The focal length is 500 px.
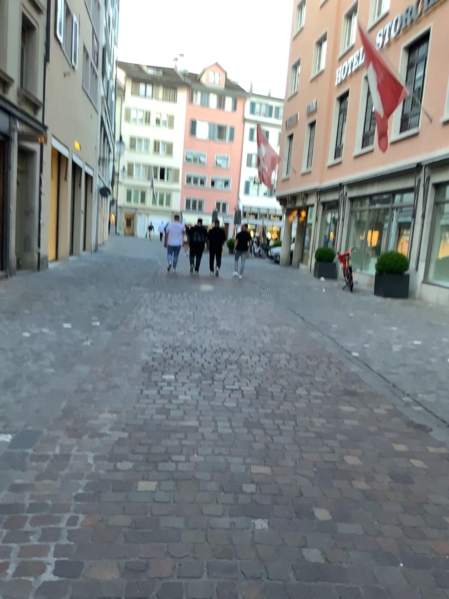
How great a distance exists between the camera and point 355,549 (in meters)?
2.01

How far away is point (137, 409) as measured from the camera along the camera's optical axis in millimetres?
3449

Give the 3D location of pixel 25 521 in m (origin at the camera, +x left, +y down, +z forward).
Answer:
(0.82, 0.95, 2.06)

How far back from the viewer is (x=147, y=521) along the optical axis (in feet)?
6.91

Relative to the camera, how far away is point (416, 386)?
4.50 meters

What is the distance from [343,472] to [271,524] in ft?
2.25

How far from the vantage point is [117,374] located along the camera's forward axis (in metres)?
4.24

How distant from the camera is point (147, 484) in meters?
2.42

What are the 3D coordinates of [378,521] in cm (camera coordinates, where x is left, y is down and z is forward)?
(-69, 102, 222)

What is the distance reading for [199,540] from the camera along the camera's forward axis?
2.00m

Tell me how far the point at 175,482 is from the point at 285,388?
73.1 inches

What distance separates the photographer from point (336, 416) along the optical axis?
11.7ft

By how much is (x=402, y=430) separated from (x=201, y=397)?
144cm

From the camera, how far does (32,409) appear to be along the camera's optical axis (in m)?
3.37

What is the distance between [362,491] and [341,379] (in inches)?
85.8

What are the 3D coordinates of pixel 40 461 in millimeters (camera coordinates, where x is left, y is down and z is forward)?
(968, 885, 2619)
